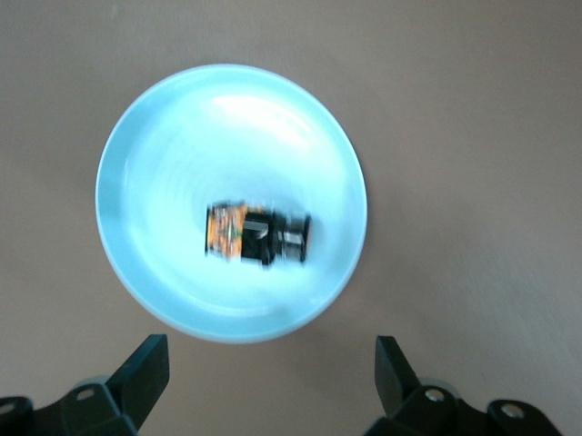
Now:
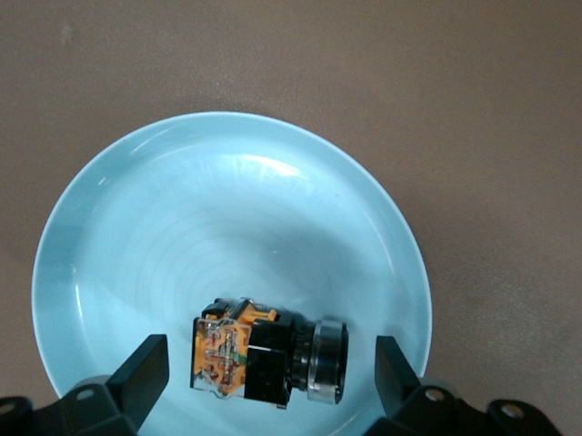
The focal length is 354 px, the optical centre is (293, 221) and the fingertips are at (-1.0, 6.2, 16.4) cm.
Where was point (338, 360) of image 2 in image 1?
[302, 234]
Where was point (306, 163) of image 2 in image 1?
[294, 109]
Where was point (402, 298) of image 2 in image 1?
[349, 199]
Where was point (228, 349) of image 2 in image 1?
[230, 227]
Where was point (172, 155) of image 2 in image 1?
[191, 99]
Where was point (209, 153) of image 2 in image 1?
[218, 98]
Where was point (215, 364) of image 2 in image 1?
[221, 237]
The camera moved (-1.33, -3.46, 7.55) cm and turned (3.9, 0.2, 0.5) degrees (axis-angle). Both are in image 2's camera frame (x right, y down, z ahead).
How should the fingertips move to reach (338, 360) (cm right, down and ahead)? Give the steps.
Match in image 1: (302, 234)
Lens distortion: small
Corrected for the turn = (302, 234) rotated by (-3.9, -0.2, -0.5) degrees = (301, 258)
Parallax in y = 258 − 360 = -102 px
Pixels from centre = 258 − 221 = 37 px
Depth = (focal length × move down − pixels from centre × move ahead) / parallax = (354 × (-3.46) − 37 × 7.55) / (-102) = (-1224.84 − 279.35) / (-102) = -1504.19 / (-102) = 14.7 cm
Right of the camera = (x − centre x) × depth / focal length = (338 − 293) × 14.7 / 354 = 1.9 cm
Down from the camera = (y − centre y) × depth / focal length = (360 − 221) × 14.7 / 354 = 5.8 cm
From the fingertips = (right, down, depth) − fingertips = (1.9, 5.8, 14.7) − (-1.0, 6.2, 16.4) = (2.9, -0.4, -1.7) cm
If I closed now, would that point be between the fingertips? maybe
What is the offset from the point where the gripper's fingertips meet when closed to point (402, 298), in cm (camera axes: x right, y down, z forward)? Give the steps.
Match in image 1: (349, 199)
Lens distortion: small
Corrected for the turn = (349, 199) rotated by (-3.9, -0.2, -0.5) degrees = (348, 223)
Parallax in y = 223 − 298 = -75 px
Pixels from centre = 223 − 221 = 2 px
Depth = (focal length × move down − pixels from centre × move ahead) / parallax = (354 × (-3.46) − 2 × 7.55) / (-75) = (-1224.84 − 15.1) / (-75) = -1239.94 / (-75) = 16.5 cm
Right of the camera = (x − centre x) × depth / focal length = (402 − 293) × 16.5 / 354 = 5.1 cm
Down from the camera = (y − centre y) × depth / focal length = (298 − 221) × 16.5 / 354 = 3.6 cm
From the fingertips = (right, down, depth) − fingertips = (5.1, 3.6, 16.5) − (-1.0, 6.2, 16.4) = (6.1, -2.6, 0.1) cm
If I closed now, would that point be between the fingertips? no
